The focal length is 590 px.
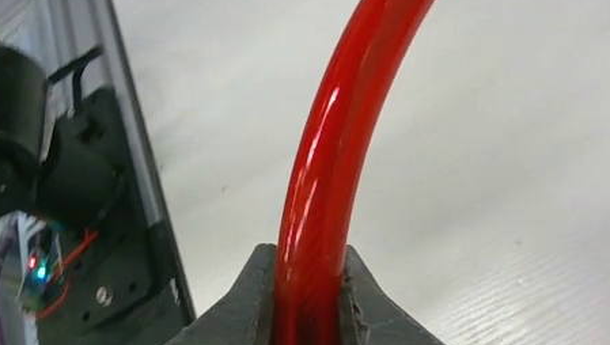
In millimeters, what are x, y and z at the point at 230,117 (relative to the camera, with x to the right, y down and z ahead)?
(-53, -39, 418)

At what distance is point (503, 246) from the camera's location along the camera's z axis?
292 mm

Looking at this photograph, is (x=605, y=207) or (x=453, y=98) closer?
(x=605, y=207)

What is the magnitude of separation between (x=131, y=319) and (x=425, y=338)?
1.067 ft

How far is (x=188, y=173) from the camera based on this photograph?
414 mm

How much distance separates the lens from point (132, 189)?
420 millimetres

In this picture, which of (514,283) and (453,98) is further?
(453,98)

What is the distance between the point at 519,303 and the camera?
277mm

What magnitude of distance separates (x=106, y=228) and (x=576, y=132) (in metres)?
0.31

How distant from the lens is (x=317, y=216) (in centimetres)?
11.3

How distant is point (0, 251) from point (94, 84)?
155 mm

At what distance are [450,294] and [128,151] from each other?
266 millimetres

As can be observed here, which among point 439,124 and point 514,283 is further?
point 439,124

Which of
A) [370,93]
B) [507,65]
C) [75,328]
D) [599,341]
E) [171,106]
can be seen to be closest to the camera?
[370,93]

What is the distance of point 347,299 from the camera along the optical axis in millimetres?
104

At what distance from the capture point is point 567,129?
30.2 cm

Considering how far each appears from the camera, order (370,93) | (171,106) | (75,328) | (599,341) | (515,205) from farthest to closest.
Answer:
(171,106)
(75,328)
(515,205)
(599,341)
(370,93)

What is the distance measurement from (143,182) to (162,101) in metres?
0.07

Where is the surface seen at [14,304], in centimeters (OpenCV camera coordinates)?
(-21.7, 9.9, 43.7)

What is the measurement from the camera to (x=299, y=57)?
0.41 m

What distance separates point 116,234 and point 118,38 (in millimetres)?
205

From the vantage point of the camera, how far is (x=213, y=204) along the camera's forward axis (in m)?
0.39

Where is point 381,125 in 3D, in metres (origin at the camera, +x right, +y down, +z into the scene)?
(0.046, -0.028, 0.356)
